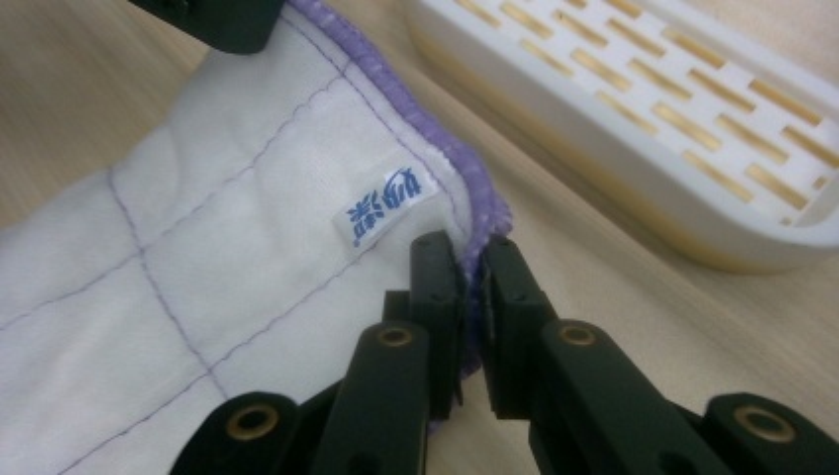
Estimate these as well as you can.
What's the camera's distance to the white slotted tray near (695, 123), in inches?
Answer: 5.1 in.
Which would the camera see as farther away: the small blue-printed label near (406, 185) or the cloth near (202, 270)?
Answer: The cloth.
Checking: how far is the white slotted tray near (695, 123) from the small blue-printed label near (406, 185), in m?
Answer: 0.094 m.
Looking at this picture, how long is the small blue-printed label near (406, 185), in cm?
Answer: 2.5 cm.
